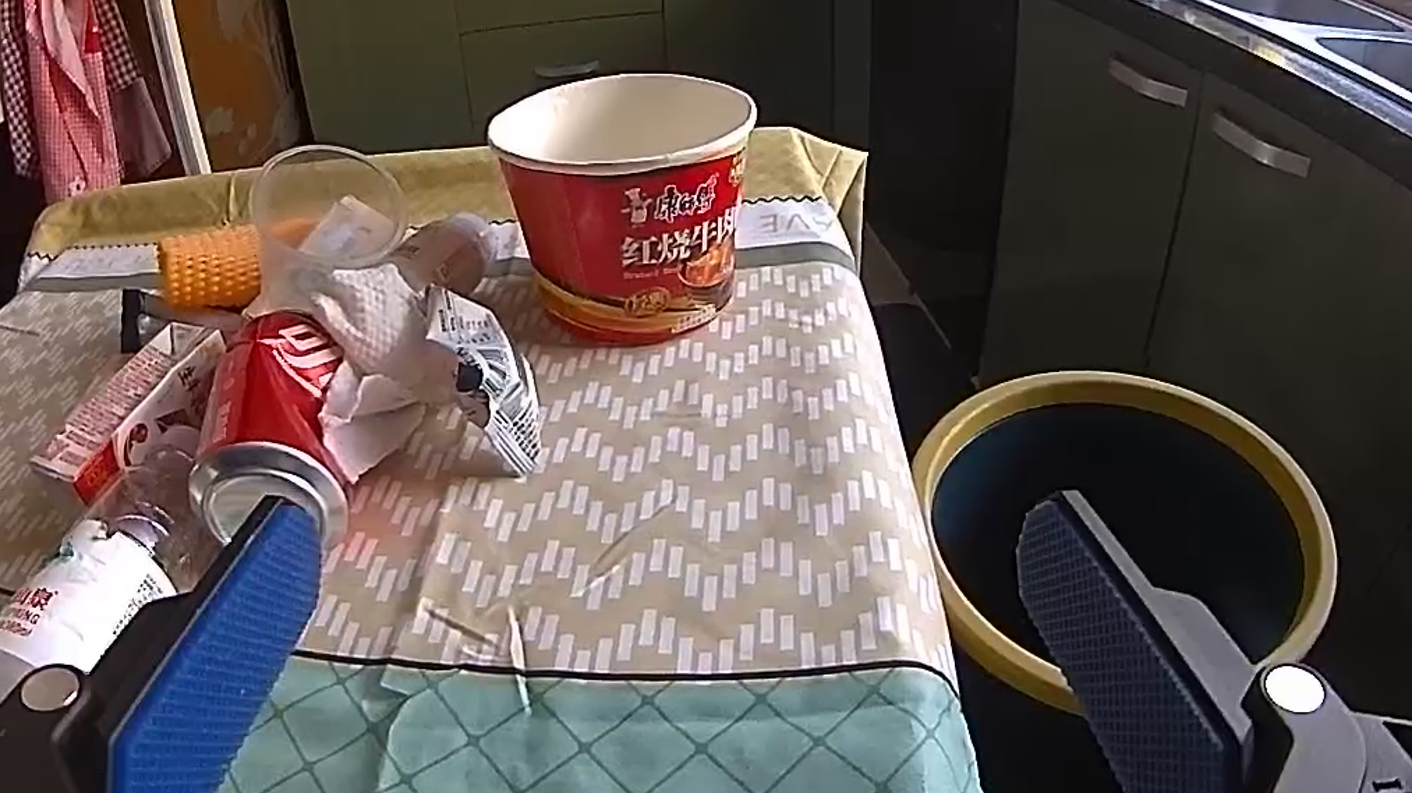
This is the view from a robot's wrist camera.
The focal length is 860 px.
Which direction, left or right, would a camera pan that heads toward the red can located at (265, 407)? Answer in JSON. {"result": "left"}
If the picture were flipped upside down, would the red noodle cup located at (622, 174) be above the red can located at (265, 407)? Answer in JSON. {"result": "no"}
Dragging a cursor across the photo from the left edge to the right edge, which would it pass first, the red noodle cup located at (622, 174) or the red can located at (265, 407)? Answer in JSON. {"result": "the red can"}
